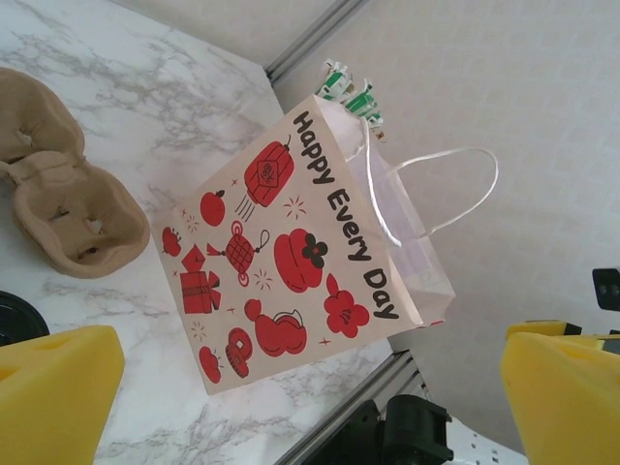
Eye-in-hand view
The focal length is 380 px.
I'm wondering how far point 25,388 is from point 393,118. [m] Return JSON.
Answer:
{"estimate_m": 0.815}
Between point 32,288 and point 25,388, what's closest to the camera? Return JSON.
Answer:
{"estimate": "point 25,388"}
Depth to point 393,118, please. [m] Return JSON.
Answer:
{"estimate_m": 0.801}
